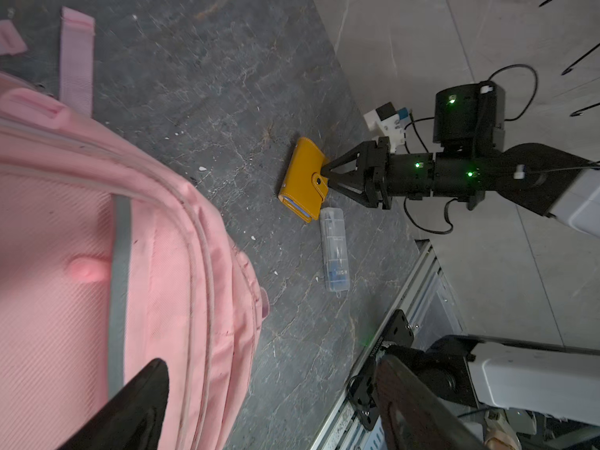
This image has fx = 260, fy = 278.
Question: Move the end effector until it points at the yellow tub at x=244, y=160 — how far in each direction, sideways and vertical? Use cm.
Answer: no yellow tub visible

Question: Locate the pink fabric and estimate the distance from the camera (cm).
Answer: x=18, y=245, 14.2 centimetres

